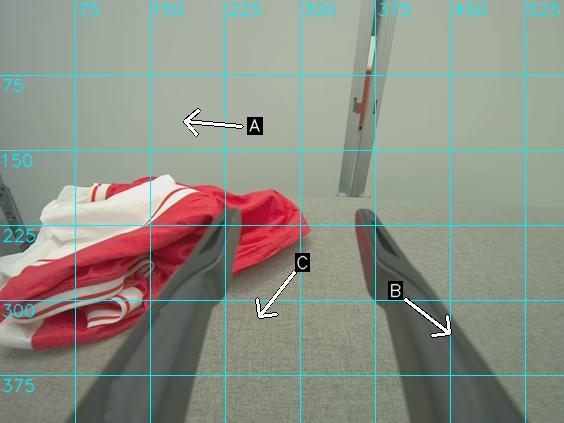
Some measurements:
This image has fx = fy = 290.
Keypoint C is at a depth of 27 centimeters.
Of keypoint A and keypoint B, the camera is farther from keypoint A.
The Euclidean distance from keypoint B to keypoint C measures 23 centimeters.
